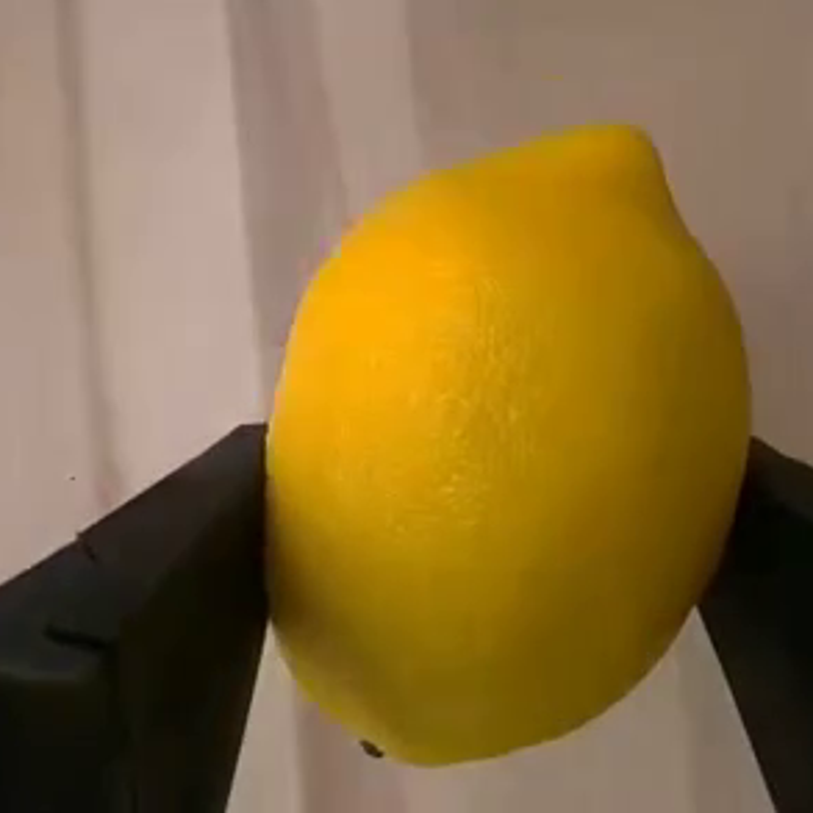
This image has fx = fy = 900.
Find the true width of the lemon. [cm] Return JSON. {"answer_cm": 5}
Find the depth of the lemon. [cm] Return JSON. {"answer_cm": 8}
